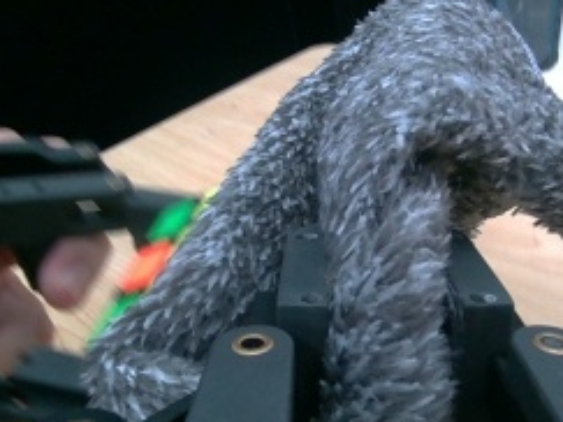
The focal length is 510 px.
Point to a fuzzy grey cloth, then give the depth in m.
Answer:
[399, 223], 0.078 m

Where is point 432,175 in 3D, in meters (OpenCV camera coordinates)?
(0.025, -0.006, 0.082)

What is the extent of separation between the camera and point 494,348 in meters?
0.073

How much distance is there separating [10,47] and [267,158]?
0.978 metres

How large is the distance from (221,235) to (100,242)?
10.5cm

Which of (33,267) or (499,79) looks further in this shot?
(33,267)

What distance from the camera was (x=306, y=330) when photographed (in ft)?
0.246

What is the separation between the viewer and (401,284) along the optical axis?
0.243ft

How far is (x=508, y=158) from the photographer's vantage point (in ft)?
0.270

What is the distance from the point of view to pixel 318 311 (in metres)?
0.075

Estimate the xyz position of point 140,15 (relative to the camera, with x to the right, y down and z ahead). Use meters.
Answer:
(-0.282, -0.397, 1.073)

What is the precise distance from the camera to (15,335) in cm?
19.8

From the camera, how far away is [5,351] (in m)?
0.191

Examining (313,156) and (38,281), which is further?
(38,281)

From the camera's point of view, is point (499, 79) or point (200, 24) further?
point (200, 24)

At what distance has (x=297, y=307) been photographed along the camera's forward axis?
7.5cm

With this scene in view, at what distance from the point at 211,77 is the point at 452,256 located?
1216 millimetres

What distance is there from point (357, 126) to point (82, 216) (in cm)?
12.0
